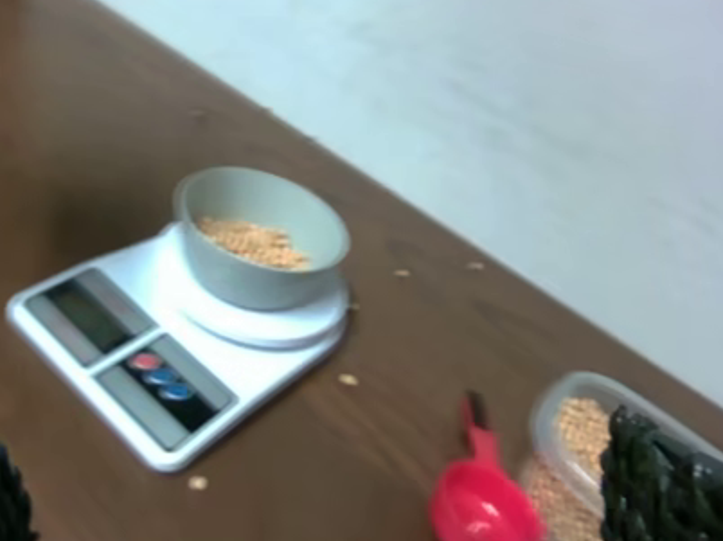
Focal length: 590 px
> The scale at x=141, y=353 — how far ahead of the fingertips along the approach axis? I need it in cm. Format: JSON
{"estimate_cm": 23.5}
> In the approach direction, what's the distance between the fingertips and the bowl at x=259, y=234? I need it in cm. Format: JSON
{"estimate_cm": 34.6}
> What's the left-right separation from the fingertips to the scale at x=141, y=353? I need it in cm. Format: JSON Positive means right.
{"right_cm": -9.7}
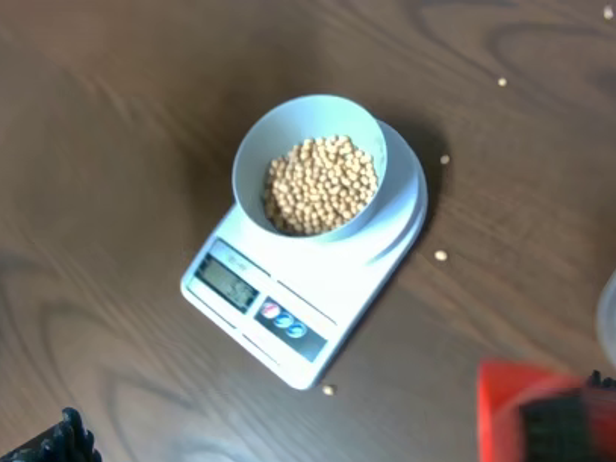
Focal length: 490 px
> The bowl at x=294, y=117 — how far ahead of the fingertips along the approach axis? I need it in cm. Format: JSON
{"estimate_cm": 33.7}
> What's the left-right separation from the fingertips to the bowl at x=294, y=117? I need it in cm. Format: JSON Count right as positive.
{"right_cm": -2.3}
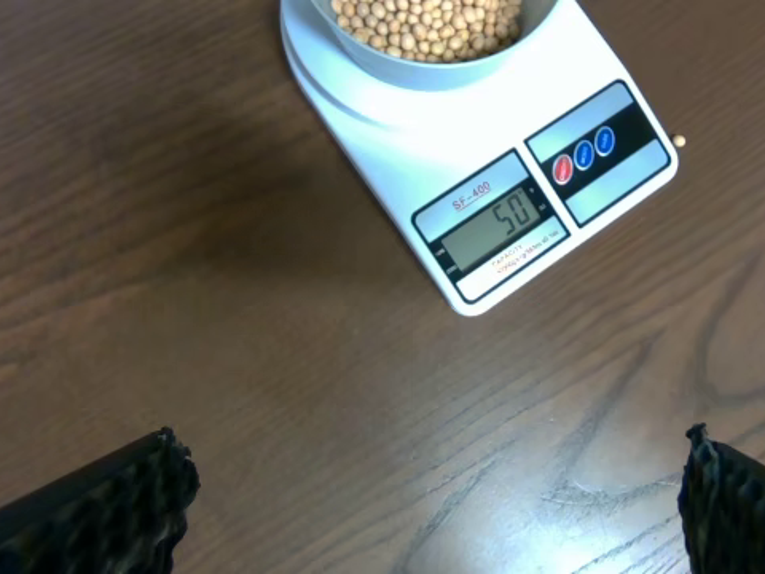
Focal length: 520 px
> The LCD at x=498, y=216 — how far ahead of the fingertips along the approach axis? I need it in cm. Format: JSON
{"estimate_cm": 18.7}
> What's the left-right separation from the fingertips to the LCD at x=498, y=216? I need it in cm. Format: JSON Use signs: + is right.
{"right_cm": 2.9}
